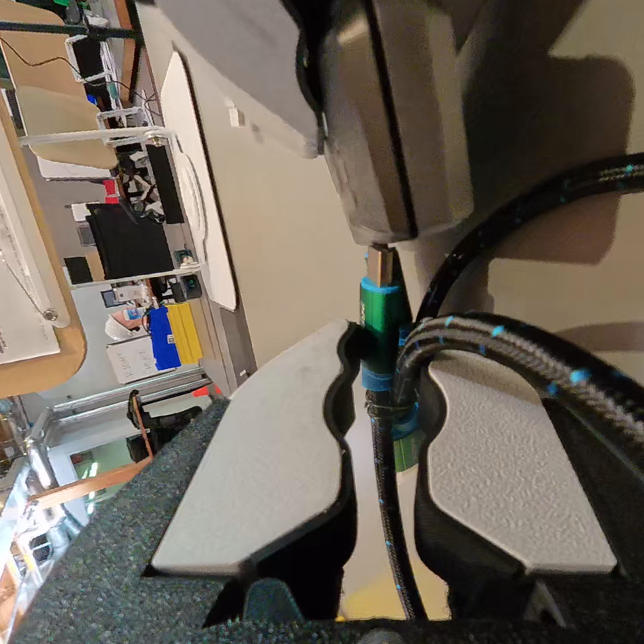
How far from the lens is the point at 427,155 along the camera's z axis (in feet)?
0.259

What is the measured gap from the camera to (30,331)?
497 millimetres

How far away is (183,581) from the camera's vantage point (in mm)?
62

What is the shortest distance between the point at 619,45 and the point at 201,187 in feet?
1.379

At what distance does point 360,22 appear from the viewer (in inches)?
2.85

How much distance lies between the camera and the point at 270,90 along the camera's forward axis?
104 millimetres

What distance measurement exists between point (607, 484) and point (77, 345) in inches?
21.10

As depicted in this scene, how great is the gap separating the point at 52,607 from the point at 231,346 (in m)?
0.495

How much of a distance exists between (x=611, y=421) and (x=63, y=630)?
7.2cm

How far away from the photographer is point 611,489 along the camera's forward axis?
65 mm

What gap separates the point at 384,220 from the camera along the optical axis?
8.8 centimetres

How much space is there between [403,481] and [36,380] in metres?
0.446

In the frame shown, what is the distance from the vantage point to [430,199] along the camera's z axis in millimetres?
82

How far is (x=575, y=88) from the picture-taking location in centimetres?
9.4

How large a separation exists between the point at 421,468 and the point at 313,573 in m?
0.025

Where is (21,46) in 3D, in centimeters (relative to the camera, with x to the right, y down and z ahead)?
(-99.4, -92.2, 176.1)

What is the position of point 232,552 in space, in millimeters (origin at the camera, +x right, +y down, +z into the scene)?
(-13, 34, 65)

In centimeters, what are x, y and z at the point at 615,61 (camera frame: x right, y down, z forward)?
(5.9, -5.2, 8.5)
